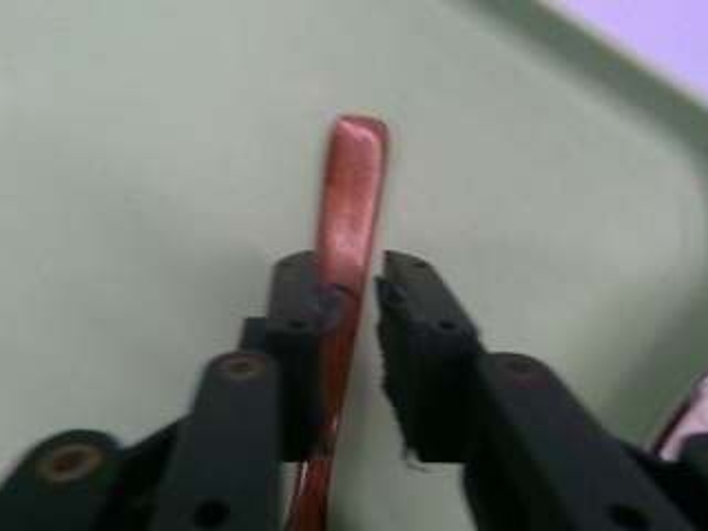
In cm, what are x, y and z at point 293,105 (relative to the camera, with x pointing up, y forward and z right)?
(4.6, 13.7, -1.8)

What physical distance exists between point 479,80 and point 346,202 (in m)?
0.05

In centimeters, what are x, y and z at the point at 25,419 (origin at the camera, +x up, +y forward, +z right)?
(-4.6, 13.5, -9.8)

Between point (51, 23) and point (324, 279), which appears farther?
point (51, 23)

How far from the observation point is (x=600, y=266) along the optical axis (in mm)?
133

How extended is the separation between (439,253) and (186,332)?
0.245 ft

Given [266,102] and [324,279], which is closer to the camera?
[324,279]

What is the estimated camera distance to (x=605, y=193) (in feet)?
0.44

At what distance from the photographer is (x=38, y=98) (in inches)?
5.47

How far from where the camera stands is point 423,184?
13.5cm

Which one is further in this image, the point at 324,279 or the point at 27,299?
the point at 27,299

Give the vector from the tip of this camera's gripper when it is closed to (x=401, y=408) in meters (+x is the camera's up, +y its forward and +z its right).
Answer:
(-0.018, -0.028, 0.010)

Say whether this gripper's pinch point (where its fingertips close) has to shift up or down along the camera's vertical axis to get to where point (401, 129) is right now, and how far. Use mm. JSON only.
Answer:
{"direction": "up", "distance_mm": 44}

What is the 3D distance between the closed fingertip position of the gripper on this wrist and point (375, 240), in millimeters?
18

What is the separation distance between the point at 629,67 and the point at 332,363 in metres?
0.10

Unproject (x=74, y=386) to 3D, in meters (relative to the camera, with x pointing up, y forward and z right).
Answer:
(-0.036, 0.135, -0.083)

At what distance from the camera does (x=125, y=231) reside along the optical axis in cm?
13.6

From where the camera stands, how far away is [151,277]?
13.6 centimetres

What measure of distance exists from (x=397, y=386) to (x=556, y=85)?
0.318ft

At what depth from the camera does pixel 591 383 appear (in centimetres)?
13.1

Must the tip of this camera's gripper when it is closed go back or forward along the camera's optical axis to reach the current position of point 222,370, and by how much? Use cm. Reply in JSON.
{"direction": "back", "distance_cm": 4.4}

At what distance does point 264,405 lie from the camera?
0.06 meters

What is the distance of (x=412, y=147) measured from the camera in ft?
0.44

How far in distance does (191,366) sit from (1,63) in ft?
0.37

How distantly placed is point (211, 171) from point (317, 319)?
7.6 cm
